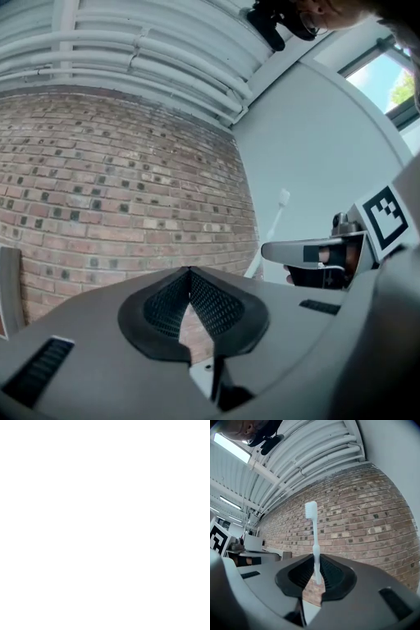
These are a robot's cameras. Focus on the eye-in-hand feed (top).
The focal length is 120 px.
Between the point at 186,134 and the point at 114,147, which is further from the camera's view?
the point at 186,134

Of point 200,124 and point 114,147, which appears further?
point 200,124

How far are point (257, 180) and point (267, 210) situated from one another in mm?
271

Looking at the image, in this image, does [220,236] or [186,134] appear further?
[186,134]

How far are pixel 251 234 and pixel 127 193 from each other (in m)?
0.840

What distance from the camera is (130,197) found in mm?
470

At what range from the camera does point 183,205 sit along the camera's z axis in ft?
2.057

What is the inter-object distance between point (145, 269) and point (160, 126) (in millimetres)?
860

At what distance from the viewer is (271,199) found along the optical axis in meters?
0.928

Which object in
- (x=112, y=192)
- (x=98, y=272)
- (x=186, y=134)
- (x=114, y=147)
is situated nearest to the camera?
(x=98, y=272)

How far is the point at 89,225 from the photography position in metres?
0.334

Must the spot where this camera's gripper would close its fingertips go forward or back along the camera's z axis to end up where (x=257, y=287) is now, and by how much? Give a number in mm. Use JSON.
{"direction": "back", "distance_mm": 42}

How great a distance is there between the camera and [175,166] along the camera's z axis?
0.668 m

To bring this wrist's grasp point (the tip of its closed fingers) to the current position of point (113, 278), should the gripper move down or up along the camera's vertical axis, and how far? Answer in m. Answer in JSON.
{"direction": "down", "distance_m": 0.211}

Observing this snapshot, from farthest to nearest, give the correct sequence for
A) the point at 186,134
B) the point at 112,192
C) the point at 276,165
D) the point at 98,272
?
1. the point at 276,165
2. the point at 186,134
3. the point at 112,192
4. the point at 98,272

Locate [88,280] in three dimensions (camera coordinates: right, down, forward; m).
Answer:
(-0.425, 0.265, 0.278)

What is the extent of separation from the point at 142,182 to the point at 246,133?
1.157 meters

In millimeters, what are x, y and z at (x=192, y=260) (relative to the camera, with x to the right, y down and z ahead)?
(-80, 243, 566)

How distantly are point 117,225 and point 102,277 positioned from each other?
0.211m

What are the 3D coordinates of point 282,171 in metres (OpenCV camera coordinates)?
(0.560, -0.291, 0.883)

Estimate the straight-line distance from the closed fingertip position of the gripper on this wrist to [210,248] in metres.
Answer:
0.564

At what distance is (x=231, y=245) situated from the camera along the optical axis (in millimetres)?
752

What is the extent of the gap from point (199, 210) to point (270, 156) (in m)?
0.779

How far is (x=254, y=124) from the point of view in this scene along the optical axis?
1093mm

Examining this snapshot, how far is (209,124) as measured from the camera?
42.09 inches

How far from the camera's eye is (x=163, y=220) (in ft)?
1.762

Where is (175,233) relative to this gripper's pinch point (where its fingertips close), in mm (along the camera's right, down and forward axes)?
(-149, 58, 444)
